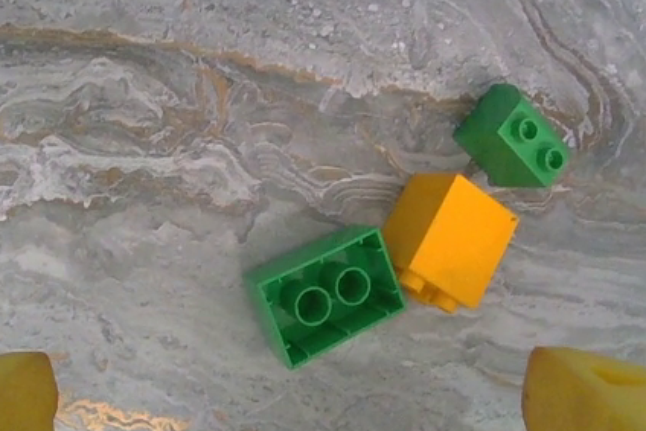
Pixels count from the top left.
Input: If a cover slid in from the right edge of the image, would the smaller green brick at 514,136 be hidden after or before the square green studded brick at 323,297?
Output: Before
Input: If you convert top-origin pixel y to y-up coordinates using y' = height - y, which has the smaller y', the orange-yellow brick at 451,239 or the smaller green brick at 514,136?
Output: The orange-yellow brick
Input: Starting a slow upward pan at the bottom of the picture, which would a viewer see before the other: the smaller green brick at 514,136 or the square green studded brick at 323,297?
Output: The square green studded brick
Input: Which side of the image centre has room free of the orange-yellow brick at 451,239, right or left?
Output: Left
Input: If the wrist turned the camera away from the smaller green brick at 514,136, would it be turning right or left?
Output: Left
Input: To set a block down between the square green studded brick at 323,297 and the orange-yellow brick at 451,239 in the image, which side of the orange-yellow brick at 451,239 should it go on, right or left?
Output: Left
